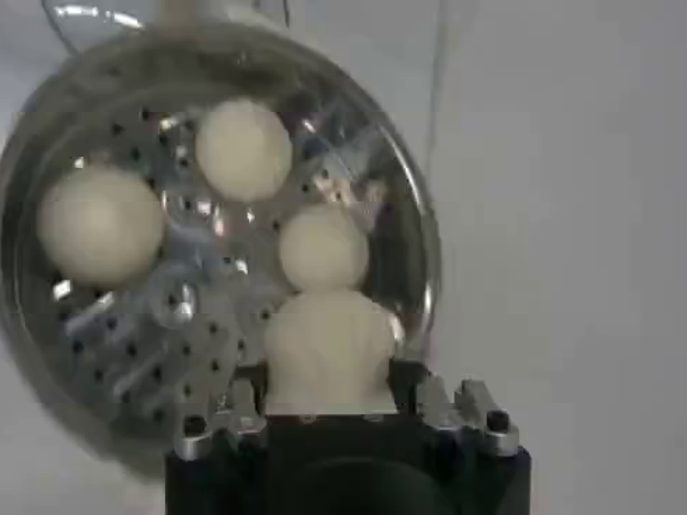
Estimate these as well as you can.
- How much distance separates the camera from the spot at pixel (188, 77)?
A) 33.9 cm
B) 102.1 cm
C) 58.8 cm
- A
- Where along the depth axis is the spot at pixel (175, 111), counting from the camera?
A) 34.2 cm
B) 20.5 cm
- A
- Please verify whether the lens is less than 40 cm from the spot at pixel (480, 51).
A) No
B) Yes
- A
- Guess how far the spot at pixel (98, 202) is from the lens.
A) 8.7 cm
B) 26.2 cm
C) 15.1 cm
D) 45.7 cm
- B
- Which object has the greater depth, the spot at pixel (172, 144) or the spot at pixel (123, 231)?
A) the spot at pixel (172, 144)
B) the spot at pixel (123, 231)
- A
